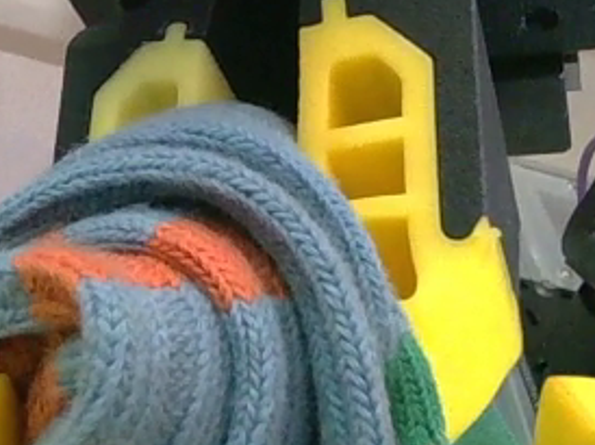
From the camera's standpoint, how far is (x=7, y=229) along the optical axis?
92mm

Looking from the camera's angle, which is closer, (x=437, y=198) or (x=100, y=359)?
(x=100, y=359)

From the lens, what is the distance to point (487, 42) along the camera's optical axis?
6.09 inches

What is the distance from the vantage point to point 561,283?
638 millimetres

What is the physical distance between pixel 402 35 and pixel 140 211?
0.162 ft

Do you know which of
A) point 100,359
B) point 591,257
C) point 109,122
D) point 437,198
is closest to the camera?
point 100,359

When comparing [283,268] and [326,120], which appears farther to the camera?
[326,120]

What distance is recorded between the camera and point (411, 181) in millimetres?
112

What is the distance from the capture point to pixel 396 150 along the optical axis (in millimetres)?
115

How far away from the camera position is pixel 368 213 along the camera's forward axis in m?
0.113

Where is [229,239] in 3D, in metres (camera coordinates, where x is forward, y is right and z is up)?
(0.087, -0.007, -0.002)

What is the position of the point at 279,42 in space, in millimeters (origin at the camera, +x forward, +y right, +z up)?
(148, -3, 32)

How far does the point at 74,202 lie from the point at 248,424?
30 mm

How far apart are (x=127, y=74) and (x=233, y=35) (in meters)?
0.018

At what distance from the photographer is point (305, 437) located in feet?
0.282

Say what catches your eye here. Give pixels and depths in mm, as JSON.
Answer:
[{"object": "grey-blue sock", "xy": [220, 435], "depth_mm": 82}]

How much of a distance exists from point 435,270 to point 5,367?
5.2cm

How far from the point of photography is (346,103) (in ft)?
0.402
